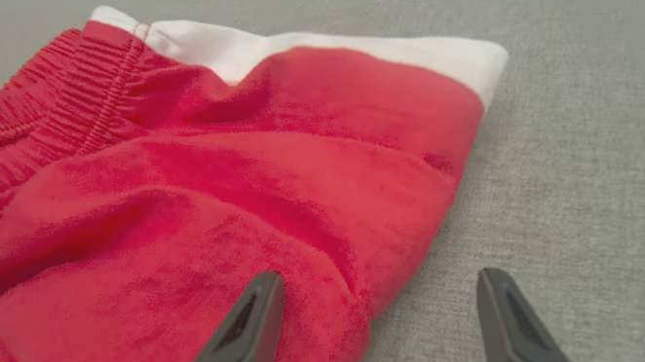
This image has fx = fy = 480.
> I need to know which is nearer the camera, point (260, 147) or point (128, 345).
point (128, 345)
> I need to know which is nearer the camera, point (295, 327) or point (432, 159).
point (295, 327)
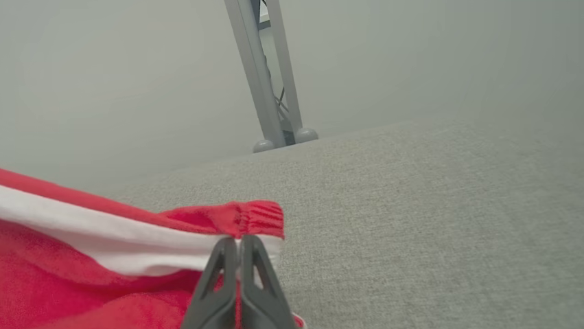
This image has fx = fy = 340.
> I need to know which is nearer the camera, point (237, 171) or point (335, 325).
point (335, 325)
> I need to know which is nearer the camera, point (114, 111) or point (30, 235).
point (30, 235)
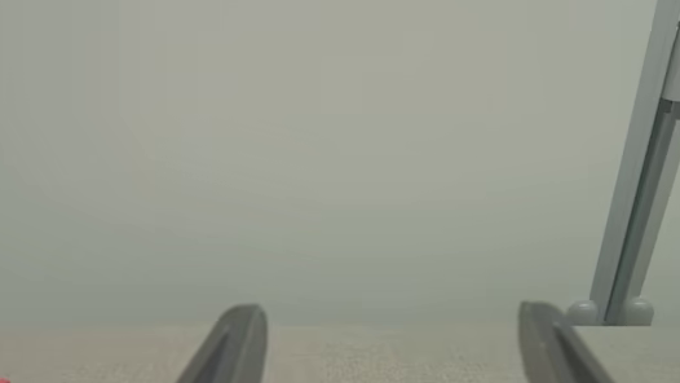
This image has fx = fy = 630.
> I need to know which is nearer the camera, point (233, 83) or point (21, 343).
point (21, 343)
